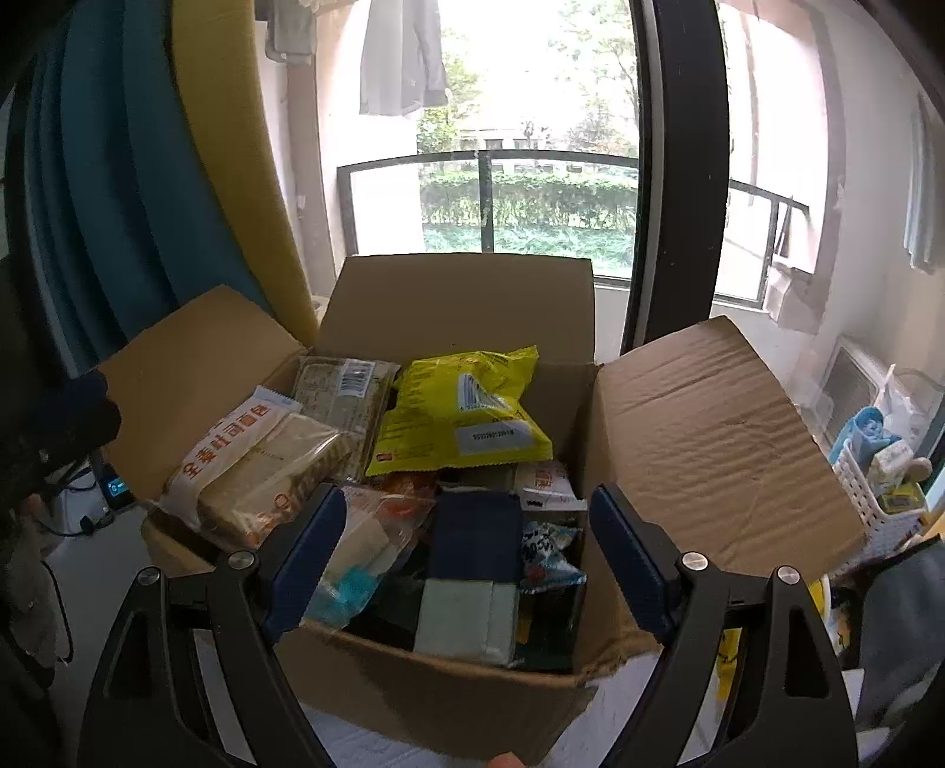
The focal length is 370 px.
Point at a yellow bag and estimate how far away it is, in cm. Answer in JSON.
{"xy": [466, 413], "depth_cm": 22.9}
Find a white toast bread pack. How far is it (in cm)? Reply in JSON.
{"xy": [259, 466], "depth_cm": 19.2}
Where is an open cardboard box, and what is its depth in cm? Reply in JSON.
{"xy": [426, 692], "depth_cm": 11.1}
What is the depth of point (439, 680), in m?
0.107
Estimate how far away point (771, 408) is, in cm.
14.2
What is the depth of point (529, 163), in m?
1.440
